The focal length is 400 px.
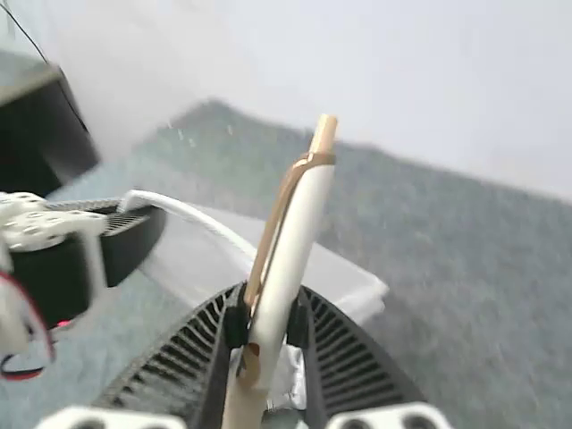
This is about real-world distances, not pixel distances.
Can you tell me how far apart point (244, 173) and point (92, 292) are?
0.514 meters

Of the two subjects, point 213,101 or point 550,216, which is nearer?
point 550,216

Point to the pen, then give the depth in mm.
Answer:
[286,259], 123 mm

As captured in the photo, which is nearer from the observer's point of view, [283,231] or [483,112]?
[283,231]

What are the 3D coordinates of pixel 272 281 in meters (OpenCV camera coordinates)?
(-0.007, 0.021, 0.123)

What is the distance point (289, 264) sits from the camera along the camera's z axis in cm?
12.3

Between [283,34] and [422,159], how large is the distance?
28.4 centimetres

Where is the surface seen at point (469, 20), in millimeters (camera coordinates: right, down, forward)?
(193, -215, 445)

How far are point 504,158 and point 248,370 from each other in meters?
0.512

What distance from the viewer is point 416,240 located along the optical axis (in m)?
0.498

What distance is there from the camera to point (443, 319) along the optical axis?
410 millimetres

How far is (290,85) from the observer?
68.0cm

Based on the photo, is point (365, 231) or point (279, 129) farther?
point (279, 129)

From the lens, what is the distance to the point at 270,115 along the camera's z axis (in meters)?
0.765

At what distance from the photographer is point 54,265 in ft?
0.479

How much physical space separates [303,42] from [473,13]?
0.247 meters

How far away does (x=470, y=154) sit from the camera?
0.556 metres

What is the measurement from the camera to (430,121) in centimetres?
55.8
